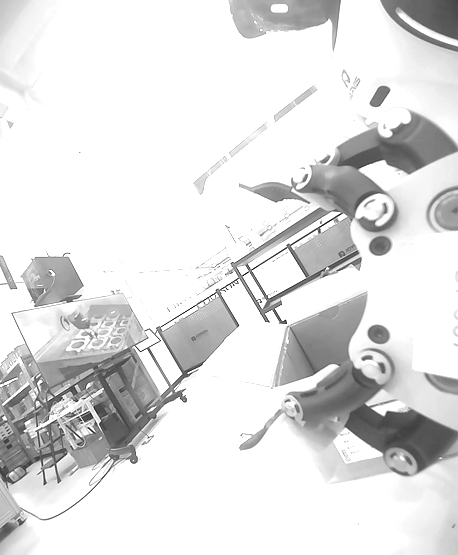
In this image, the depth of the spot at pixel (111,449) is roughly 208 cm.
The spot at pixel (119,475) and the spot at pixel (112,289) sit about 257 cm from each other.
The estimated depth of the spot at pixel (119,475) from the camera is 182 cm.
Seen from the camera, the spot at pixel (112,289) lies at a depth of 345 cm.
